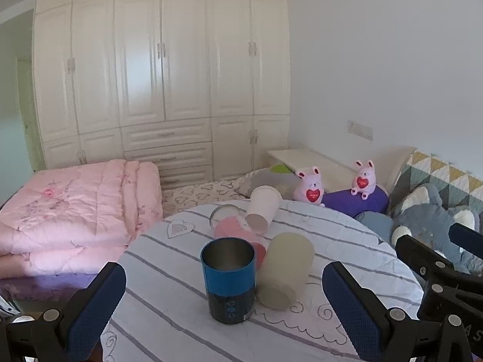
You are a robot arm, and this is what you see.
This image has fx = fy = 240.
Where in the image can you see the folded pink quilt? x=72, y=215
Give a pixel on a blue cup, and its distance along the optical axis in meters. x=228, y=280, 0.244 m
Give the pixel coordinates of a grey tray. No grey tray in view, so I can't say.
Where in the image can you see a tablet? I don't see any tablet in this image.
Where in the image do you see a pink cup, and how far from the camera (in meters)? x=235, y=229, 0.384 m
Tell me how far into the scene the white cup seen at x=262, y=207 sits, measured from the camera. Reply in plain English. Around 0.470 m.
